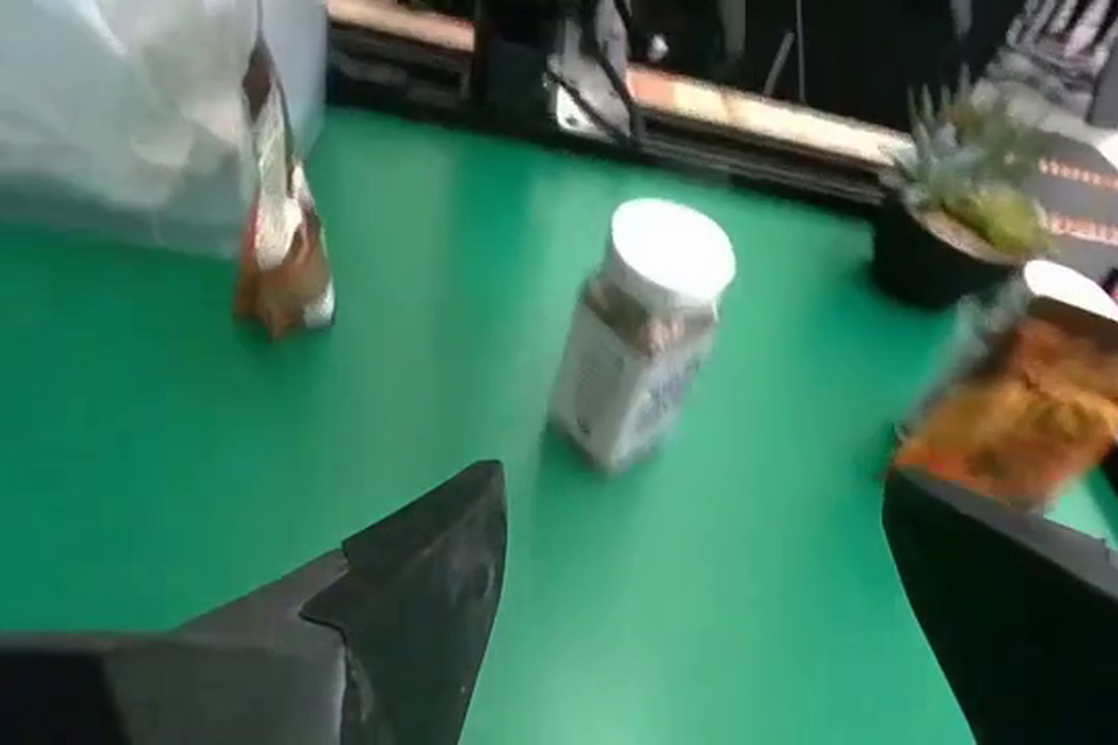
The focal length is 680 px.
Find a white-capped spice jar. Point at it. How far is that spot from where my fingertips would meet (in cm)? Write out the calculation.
Where the fingertips would meet: pixel (701, 491), depth ≈ 10.9 cm
White-capped spice jar: pixel (640, 340), depth ≈ 24.2 cm
Ahead = object depth - fingertip depth = 24.2 - 10.9 = 13.3 cm
Right of the fingertips ≈ -0.9 cm
Down from the fingertips ≈ -3.1 cm
Total distance = √(ahead² + right² + down²) = √(13.3² + (-0.9)² + (-3.1)²) = 13.7 cm
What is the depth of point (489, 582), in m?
0.096
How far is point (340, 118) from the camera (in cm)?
43.3
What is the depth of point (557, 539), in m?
0.271
